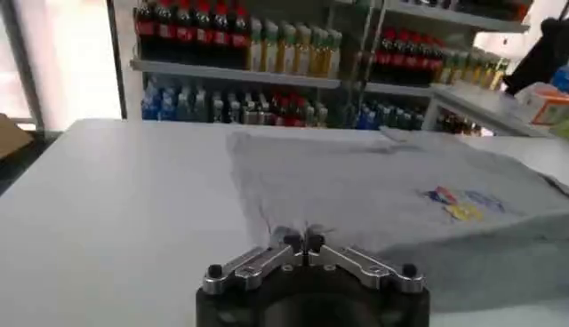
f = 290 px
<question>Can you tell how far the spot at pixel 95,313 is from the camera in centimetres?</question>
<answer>22.0</answer>
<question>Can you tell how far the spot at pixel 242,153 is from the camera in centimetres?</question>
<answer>47.3</answer>
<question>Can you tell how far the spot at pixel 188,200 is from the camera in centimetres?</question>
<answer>35.2</answer>
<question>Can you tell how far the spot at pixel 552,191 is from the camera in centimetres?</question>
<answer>51.8</answer>
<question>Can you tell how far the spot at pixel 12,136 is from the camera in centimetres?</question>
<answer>157.0</answer>
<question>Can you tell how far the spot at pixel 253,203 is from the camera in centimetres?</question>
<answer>36.7</answer>
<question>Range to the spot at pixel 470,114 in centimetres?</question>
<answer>114.5</answer>
